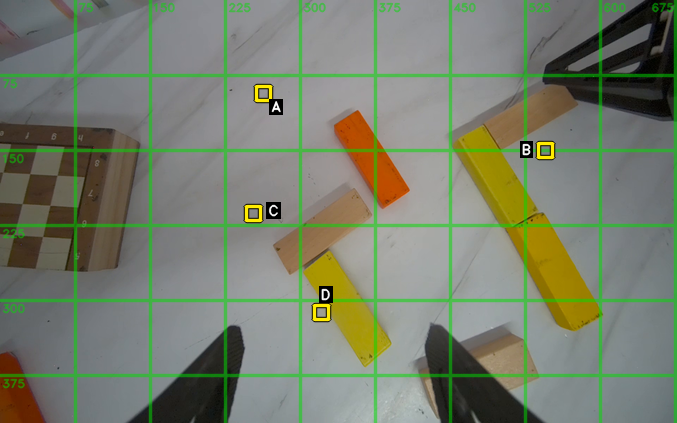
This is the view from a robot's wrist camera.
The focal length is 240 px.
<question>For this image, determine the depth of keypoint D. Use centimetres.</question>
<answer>21.5 centimetres</answer>
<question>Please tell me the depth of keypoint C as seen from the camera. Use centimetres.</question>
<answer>23.1 centimetres</answer>
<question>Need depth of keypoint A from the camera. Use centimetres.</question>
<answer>25.1 centimetres</answer>
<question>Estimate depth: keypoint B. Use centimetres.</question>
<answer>23.2 centimetres</answer>
